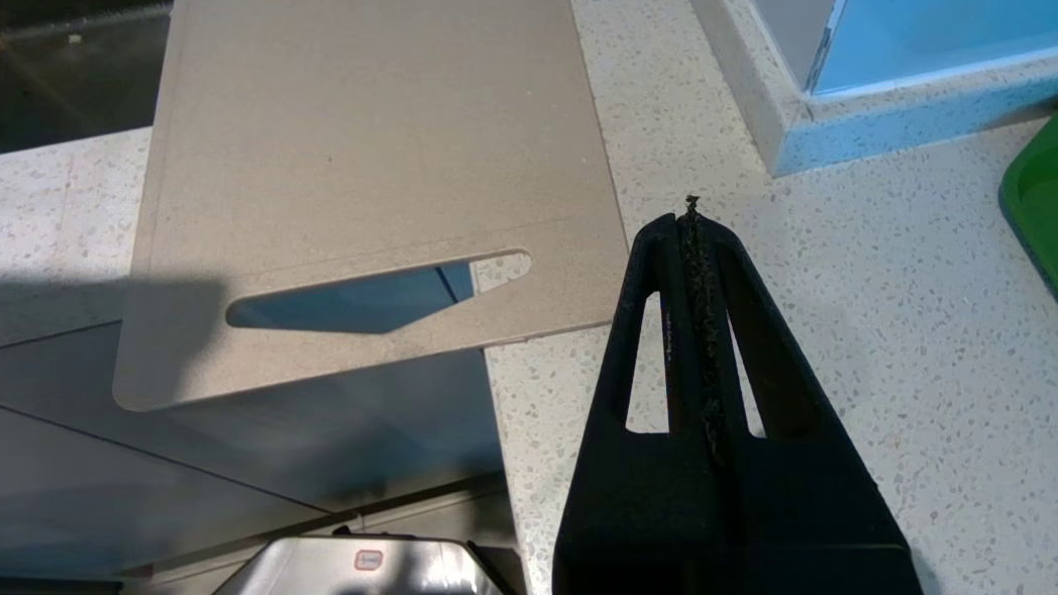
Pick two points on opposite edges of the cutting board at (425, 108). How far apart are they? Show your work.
Physical size ≈ 25.2 cm
Edges: (148, 162), (587, 78)
Apparent size = √((587 − 148)² + (162 − 78)²) = 447 px
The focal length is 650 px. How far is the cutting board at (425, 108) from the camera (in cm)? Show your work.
Distance from the camera = focal length × physical size / apparent size = 650 × 25.2 / 447 = 36.6 cm
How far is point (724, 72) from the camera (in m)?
0.393
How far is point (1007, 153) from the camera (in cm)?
36.8
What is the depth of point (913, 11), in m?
0.293
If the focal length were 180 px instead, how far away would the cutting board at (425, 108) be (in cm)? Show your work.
Distance from the camera = focal length × physical size / apparent size = 180 × 25.2 / 447 = 10.1 cm
